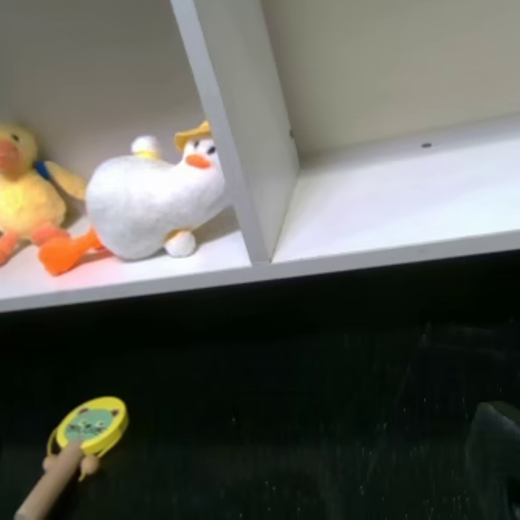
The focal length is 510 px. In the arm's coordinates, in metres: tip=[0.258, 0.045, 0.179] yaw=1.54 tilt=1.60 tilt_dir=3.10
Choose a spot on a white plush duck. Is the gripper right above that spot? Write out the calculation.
White plush duck: pixel (152, 197)
Spot straight below the gripper: below the image
Offset right in the image ≈ -0.078 m
Offset up in the image ≈ 0.253 m
Image right, in the arm's axes = (cos(yaw), sin(yaw)) = (cos(1.54), sin(1.54)) = (0.031, 1.000)
Image up, in the arm's axes = (-sin(yaw), cos(yaw)) = (-1.000, 0.031)
Move = offset right × image right + offset up × image up = -0.078 × (0.031, 1.000) + 0.253 × (-1.000, 0.031) = (-0.255, -0.070) m
Goal = tip + move = (0.258, 0.045) + (-0.255, -0.070) = (0.003, -0.025) m
Distance to move = √((-0.255)² + (-0.070)²) = 0.264 m
Lined up (within 0.02 m)? 0.264 ≥ 0.02, so no
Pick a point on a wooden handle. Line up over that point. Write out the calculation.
Wooden handle: pixel (51, 483)
Spot straight below the gripper: below the image
Offset right in the image ≈ -0.168 m
Offset up in the image ≈ 0.134 m
Image right, in the arm's axes = (cos(yaw), sin(yaw)) = (cos(1.54), sin(1.54)) = (0.031, 1.000)
Image up, in the arm's axes = (-sin(yaw), cos(yaw)) = (-1.000, 0.031)
Move = offset right × image right + offset up × image up = -0.168 × (0.031, 1.000) + 0.134 × (-1.000, 0.031) = (-0.139, -0.164) m
Goal = tip + move = (0.258, 0.045) + (-0.139, -0.164) = (0.119, -0.119) m
Distance to move = √((-0.139)² + (-0.164)²) = 0.215 m
Lined up before the move (within 0.02 m)? 0.215 ≥ 0.02, so no
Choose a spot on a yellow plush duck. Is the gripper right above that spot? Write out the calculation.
Yellow plush duck: pixel (23, 201)
Spot straight below the gripper: below the image
Offset right in the image ≈ -0.222 m
Offset up in the image ≈ 0.351 m
Image right, in the arm's axes = (cos(yaw), sin(yaw)) = (cos(1.54), sin(1.54)) = (0.031, 1.000)
Image up, in the arm's axes = (-sin(yaw), cos(yaw)) = (-1.000, 0.031)
Move = offset right × image right + offset up × image up = -0.222 × (0.031, 1.000) + 0.351 × (-1.000, 0.031) = (-0.358, -0.211) m
Goal = tip + move = (0.258, 0.045) + (-0.358, -0.211) = (-0.100, -0.166) m
Distance to move = √((-0.358)² + (-0.211)²) = 0.416 m
Lined up (within 0.02 m)? 0.416 ≥ 0.02, so no
